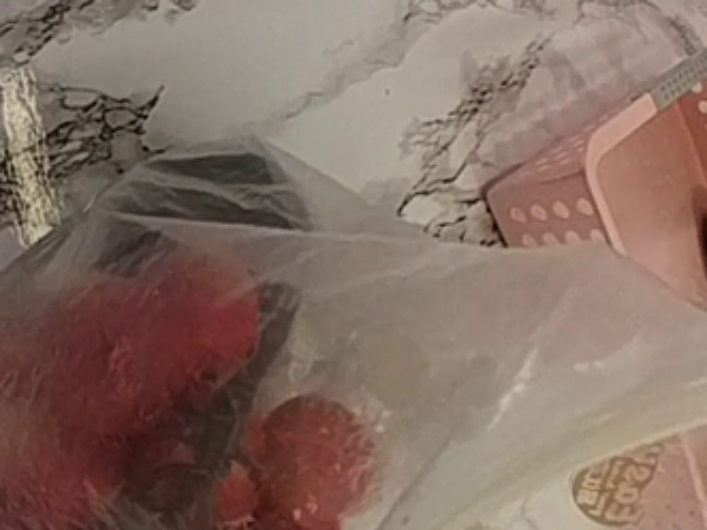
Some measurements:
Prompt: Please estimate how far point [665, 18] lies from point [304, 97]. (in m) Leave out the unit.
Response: 0.295

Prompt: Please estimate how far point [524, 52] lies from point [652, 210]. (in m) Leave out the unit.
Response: 0.131

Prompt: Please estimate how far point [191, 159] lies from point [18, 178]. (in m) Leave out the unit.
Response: 0.072

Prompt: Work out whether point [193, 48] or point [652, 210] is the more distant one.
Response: point [652, 210]

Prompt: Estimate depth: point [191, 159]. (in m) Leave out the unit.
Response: 0.293

